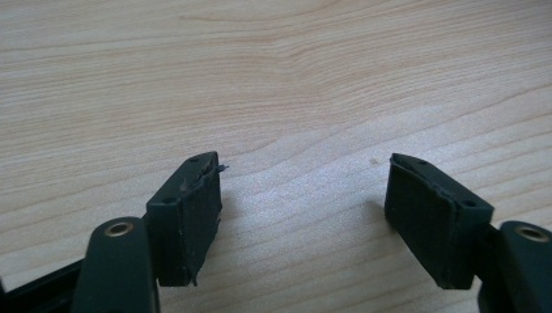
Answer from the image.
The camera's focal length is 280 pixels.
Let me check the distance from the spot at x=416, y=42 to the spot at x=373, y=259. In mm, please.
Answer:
120 mm
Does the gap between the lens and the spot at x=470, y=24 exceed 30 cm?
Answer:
no
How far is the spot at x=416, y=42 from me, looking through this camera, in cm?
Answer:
15.3 cm
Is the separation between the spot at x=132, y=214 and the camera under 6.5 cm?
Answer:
no
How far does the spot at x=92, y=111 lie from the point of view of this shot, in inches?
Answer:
5.2 in
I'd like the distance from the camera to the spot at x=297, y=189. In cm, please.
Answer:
11.1 cm
